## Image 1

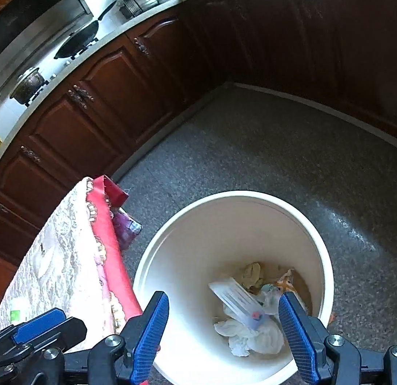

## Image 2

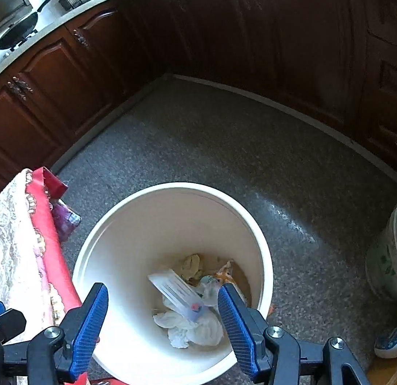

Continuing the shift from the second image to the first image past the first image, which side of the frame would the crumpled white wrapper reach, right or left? Right.
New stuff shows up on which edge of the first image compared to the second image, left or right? Left.
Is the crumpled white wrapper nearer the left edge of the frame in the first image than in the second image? No.
